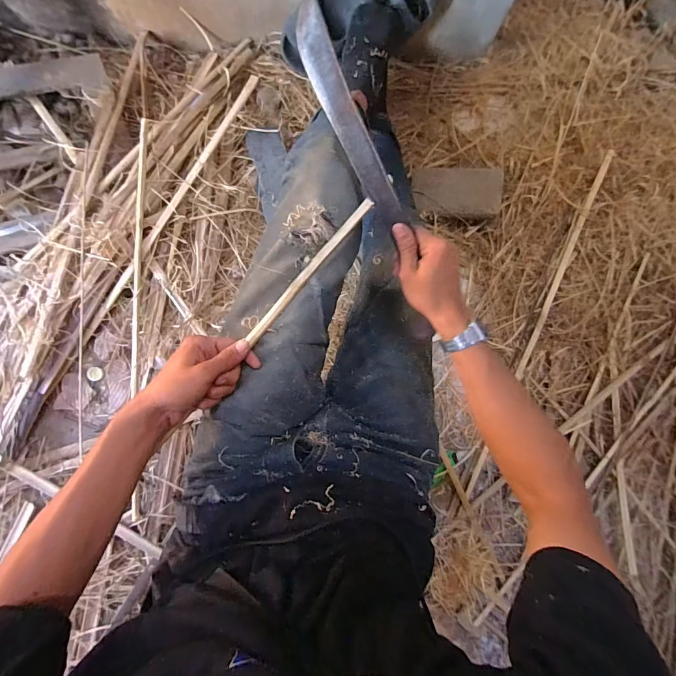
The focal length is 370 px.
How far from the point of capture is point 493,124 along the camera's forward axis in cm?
96.8

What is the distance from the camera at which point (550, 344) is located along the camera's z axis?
0.891 metres

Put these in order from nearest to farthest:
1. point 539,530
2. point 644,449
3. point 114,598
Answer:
point 539,530
point 114,598
point 644,449

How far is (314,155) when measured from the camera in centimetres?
44.6

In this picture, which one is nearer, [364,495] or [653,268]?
[364,495]

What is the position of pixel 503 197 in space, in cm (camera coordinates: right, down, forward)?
(39.8, -33.7, 88.0)

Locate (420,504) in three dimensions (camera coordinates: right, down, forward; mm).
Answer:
(113, 228, 503)

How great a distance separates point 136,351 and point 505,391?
755 mm

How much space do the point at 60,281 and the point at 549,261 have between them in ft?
3.693

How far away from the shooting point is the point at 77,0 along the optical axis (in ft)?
2.738

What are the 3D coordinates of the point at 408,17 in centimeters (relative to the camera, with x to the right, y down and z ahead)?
(14.8, -67.9, 77.7)

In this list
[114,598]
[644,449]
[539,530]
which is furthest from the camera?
[644,449]

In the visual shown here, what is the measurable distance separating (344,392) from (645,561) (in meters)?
0.932

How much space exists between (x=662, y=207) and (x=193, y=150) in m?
1.147

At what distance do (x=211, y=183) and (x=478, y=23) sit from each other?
703mm

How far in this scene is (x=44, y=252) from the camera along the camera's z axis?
82.0cm

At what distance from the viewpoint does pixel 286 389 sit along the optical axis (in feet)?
1.565

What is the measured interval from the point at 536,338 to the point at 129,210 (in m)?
0.995

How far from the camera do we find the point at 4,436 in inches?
30.62

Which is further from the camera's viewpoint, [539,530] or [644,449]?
[644,449]

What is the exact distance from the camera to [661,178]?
898 millimetres

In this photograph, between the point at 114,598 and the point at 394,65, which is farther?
the point at 394,65

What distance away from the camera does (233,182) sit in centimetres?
89.1
